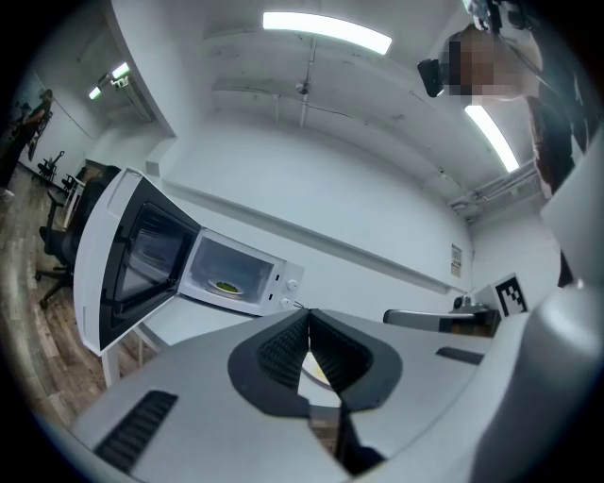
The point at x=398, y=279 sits 167.7 centimeters from the camera.
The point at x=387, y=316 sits 14.5 centimeters from the camera.
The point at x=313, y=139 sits 190.1 centimeters from the camera.
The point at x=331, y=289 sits 157.6 centimeters from the camera.
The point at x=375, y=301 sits 158.4 centimeters from the camera.
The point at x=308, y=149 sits 184.0 centimeters from the camera.
